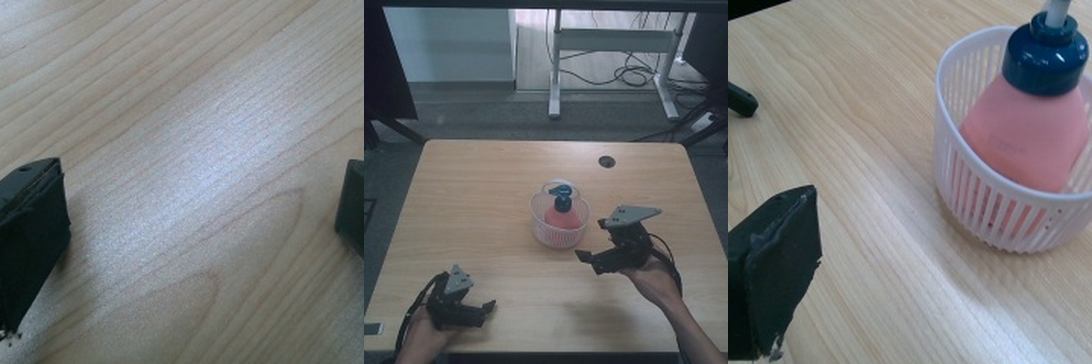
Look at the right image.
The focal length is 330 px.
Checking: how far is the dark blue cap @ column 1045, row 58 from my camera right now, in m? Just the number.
0.15

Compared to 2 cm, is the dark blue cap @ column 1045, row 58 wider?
Yes.

